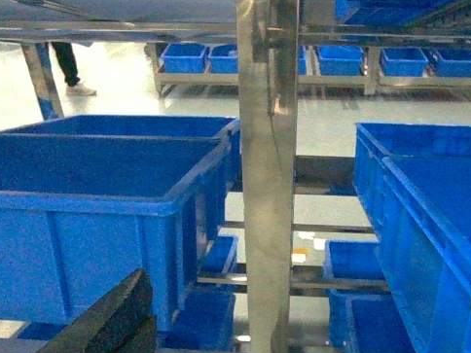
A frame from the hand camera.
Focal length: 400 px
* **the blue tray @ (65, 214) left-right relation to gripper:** left
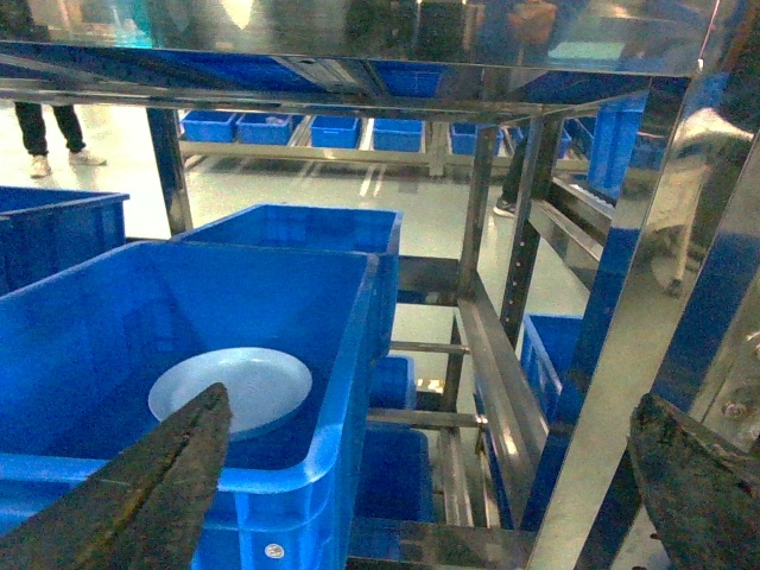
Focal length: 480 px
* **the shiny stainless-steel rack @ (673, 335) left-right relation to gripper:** right
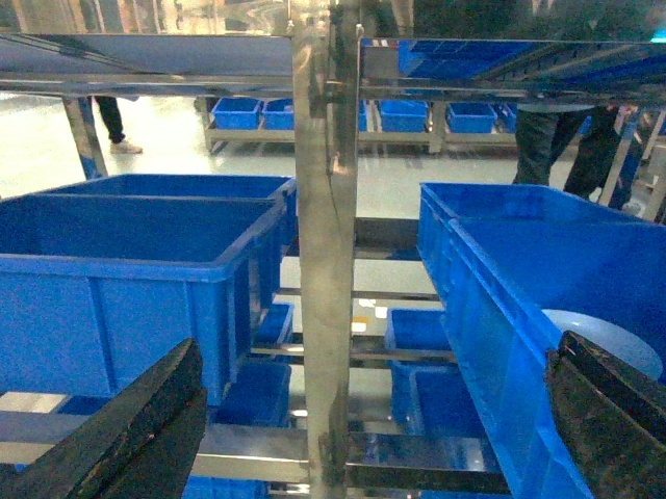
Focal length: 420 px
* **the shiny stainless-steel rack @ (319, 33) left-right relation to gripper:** left
